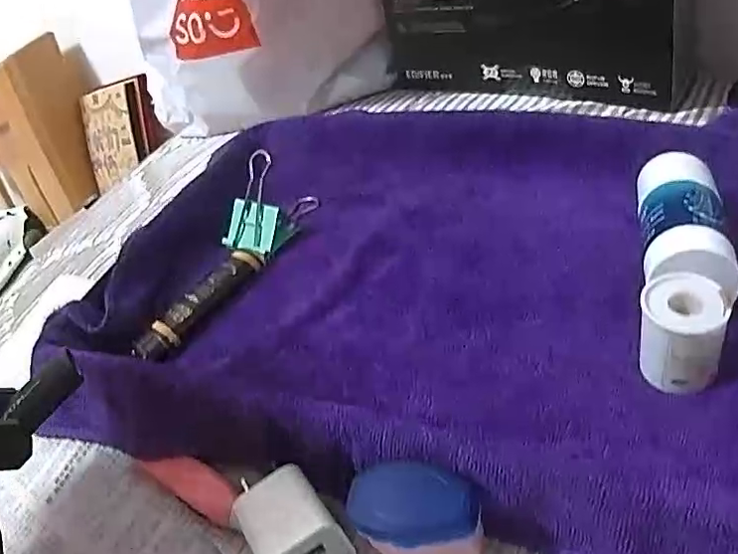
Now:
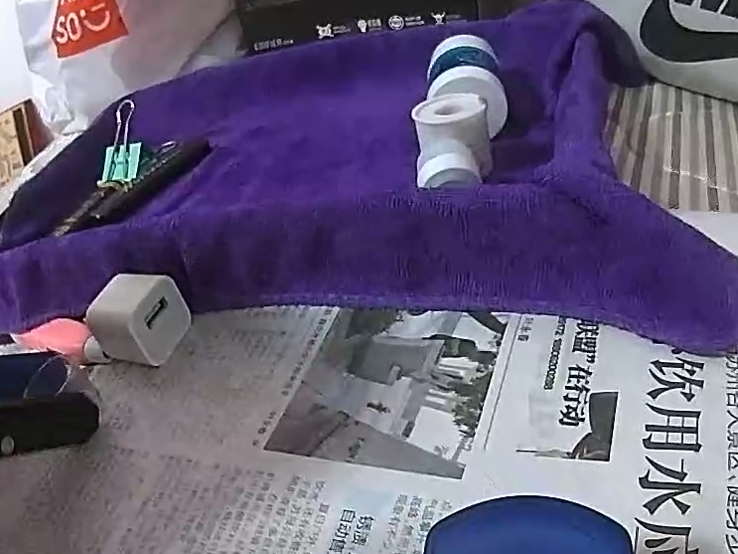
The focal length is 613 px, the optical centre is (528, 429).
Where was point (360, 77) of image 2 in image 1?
[537, 159]
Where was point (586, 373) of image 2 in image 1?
out of view
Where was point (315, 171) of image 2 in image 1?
[499, 311]
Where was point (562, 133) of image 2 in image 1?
out of view
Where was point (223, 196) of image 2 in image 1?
[383, 318]
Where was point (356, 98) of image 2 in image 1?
[538, 193]
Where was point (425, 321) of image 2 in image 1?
out of view
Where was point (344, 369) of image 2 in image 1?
out of view
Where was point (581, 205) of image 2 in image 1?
out of view
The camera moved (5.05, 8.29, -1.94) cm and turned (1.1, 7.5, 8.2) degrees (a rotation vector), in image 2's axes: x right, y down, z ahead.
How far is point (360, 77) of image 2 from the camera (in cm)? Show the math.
In image 1: (537, 159)
Lens distortion: too large to triangulate
Depth by eye ~ 31.1 cm
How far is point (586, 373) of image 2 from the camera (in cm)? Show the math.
In image 1: out of view, so can't triangulate
Depth by eye ~ 17.1 cm
